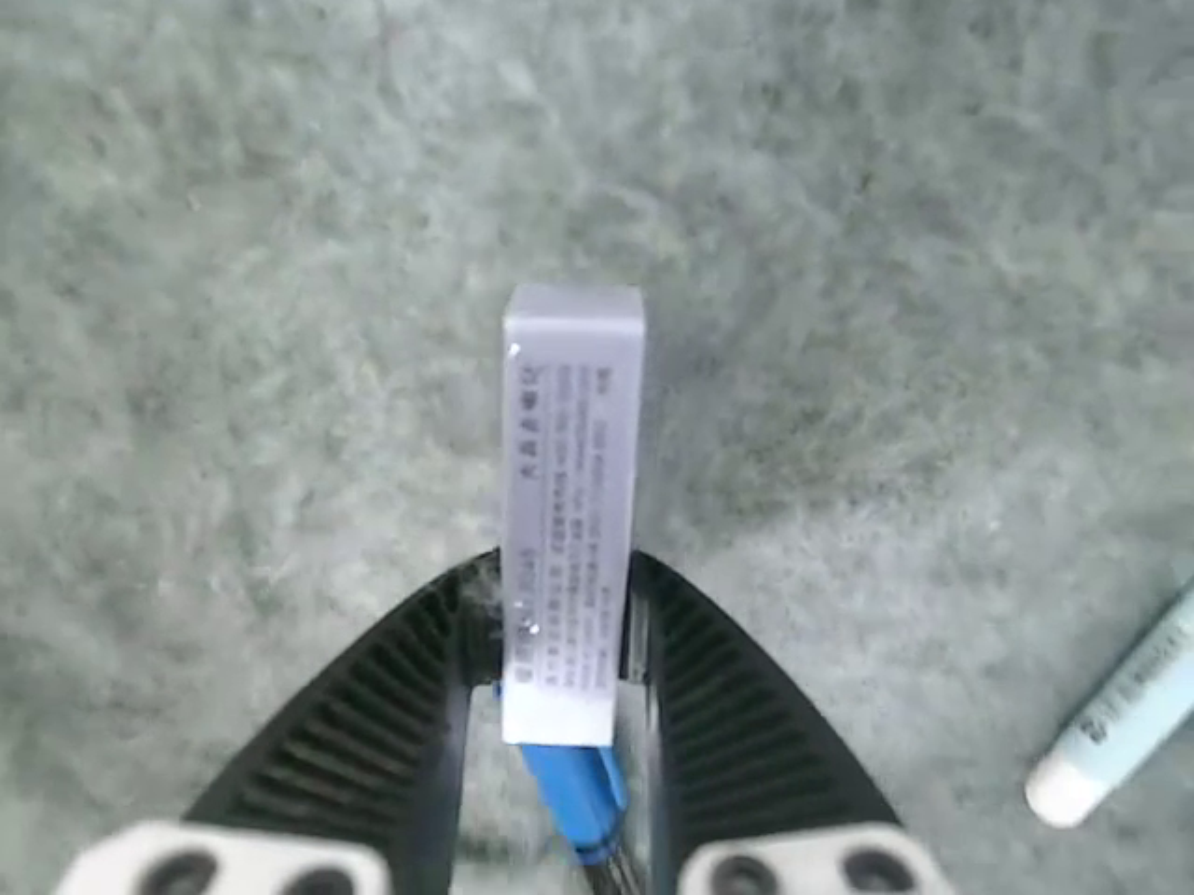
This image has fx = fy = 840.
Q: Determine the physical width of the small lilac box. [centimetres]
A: 1.7 cm
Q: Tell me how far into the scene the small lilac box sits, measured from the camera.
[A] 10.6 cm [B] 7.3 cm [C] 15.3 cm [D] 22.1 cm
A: [A]
